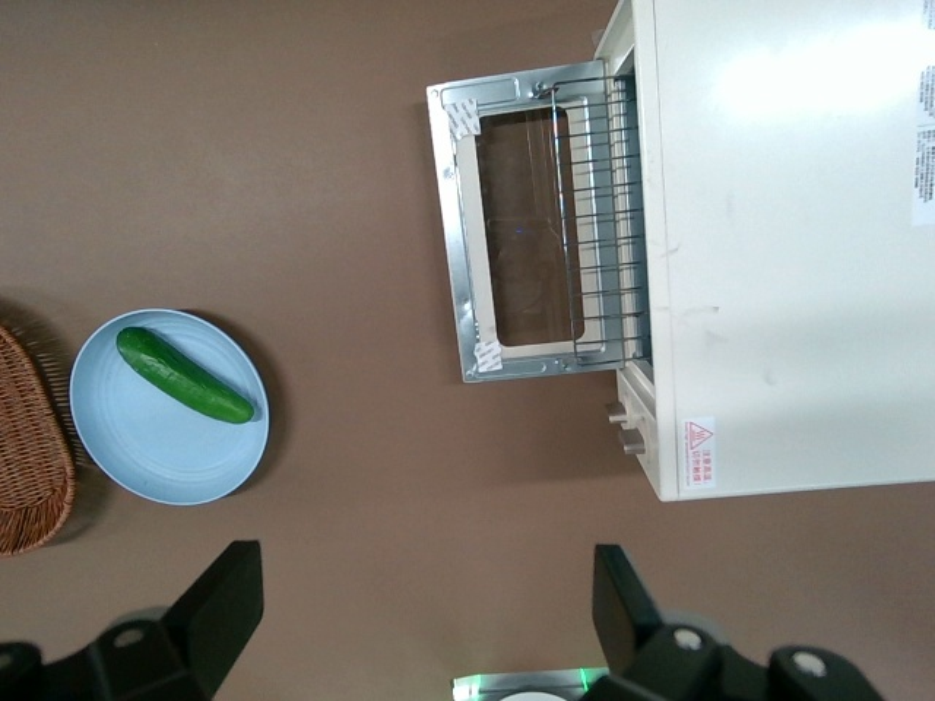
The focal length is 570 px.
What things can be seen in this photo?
A white oven with its door open and a wire rack, a cucumber on a blue plate, part of a wicker basket, black gripper parts, and a partly visible object with green light at the bottom edge.
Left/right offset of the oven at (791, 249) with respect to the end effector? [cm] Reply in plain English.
Measured sideways from the fingers, the position of the oven at (791, 249) is 21.7 centimeters right.
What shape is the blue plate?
Round
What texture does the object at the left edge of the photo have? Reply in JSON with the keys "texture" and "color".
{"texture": "woven", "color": "brown"}
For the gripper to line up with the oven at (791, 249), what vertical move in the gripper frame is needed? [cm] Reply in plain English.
Viewed through the wrist-mounted camera, the oven at (791, 249) is displaced vertically from the gripper's boresight by 9.3 centimeters up.
